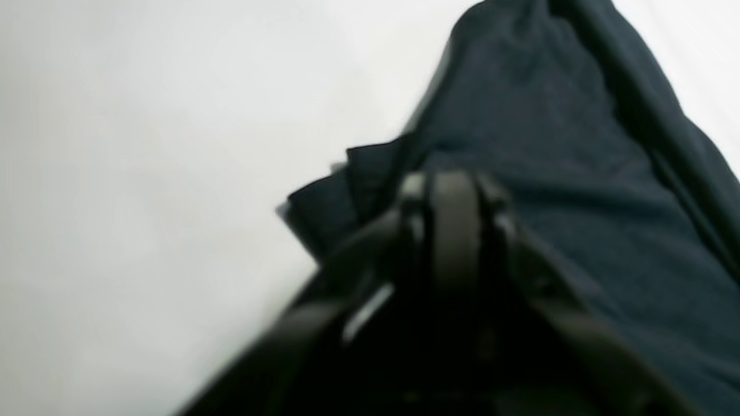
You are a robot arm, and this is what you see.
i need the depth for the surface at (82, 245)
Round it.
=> 7 in.
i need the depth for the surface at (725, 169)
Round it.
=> 11 in.
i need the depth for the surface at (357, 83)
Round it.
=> 9 in.
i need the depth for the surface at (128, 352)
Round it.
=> 7 in.
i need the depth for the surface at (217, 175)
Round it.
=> 8 in.
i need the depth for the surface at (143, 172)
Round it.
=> 8 in.
